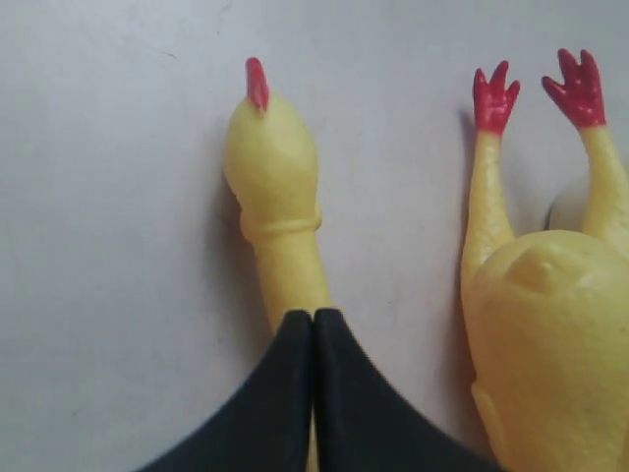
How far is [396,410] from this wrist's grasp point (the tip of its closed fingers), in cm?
4.8

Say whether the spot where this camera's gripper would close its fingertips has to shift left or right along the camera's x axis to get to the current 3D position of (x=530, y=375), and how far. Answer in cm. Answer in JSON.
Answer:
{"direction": "right", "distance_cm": 9.2}

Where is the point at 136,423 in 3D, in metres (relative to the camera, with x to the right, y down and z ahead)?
(-0.068, 0.080, 0.187)

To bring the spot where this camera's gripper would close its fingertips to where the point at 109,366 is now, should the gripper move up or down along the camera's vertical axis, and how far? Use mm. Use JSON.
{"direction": "down", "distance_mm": 26}

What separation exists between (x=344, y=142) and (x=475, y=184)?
3.14 inches

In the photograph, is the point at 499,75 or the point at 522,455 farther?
the point at 499,75

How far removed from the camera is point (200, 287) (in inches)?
8.15

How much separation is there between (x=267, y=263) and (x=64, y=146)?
9.5 centimetres

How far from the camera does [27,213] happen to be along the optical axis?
0.185m

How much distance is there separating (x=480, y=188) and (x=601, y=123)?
0.068m

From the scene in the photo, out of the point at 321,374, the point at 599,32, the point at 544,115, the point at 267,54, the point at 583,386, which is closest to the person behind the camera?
the point at 321,374

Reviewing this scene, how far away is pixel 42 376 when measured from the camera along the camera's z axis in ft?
0.582

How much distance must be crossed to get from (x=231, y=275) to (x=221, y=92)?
0.087 m

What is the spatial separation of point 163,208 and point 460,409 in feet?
0.586

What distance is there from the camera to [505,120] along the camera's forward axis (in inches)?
11.03

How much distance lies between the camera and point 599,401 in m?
0.199

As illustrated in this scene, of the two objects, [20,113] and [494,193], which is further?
[494,193]

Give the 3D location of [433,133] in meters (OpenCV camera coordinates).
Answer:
(0.071, -0.048, 0.284)

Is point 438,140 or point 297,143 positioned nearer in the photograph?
point 297,143

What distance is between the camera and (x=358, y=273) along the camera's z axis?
24.2 centimetres

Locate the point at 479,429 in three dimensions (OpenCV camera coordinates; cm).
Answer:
(8.6, 11.1, 25.3)

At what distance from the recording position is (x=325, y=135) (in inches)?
9.89

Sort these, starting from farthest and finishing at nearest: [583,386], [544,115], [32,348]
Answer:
1. [544,115]
2. [583,386]
3. [32,348]

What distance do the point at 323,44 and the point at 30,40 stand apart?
138mm

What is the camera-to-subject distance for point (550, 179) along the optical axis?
319mm

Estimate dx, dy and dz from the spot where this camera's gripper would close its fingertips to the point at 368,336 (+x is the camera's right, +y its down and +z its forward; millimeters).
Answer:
(28, 28, 117)

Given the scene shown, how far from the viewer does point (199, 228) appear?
0.695 ft
